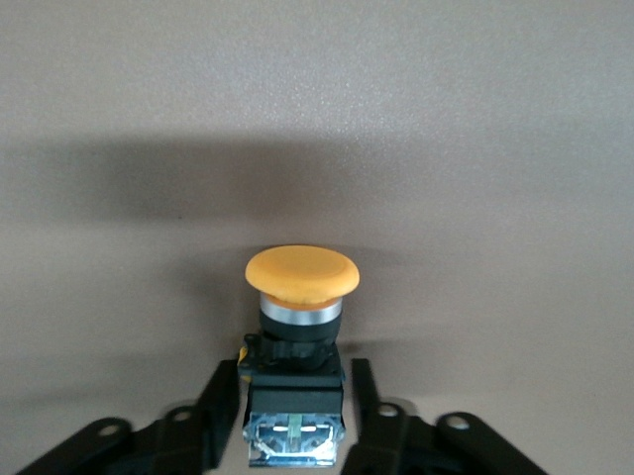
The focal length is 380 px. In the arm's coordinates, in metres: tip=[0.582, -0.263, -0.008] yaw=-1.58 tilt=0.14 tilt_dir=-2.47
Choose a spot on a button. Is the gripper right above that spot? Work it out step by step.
Button: pixel (300, 272)
Going straight down, the gripper lands at: (294, 378)
Gap right in the picture: about 0.003 m
Gap up in the picture: about 0.054 m
Picture right, in the arm's axes = (cos(yaw), sin(yaw)) = (cos(-1.58), sin(-1.58)) = (-0.009, -1.000)
Picture up, in the arm's axes = (-sin(yaw), cos(yaw)) = (1.000, -0.009)
Move = gap right * picture right + gap up * picture up = 0.003 * (-0.009, -1.000) + 0.054 * (1.000, -0.009) = (0.054, -0.003) m
Target = tip + move = (0.582, -0.263) + (0.054, -0.003) = (0.636, -0.266) m
Length of the move = sqrt(0.054^2 + (-0.003)^2) = 0.054 m
Lined up (within 0.02 m)? 0.054 >= 0.02, so no
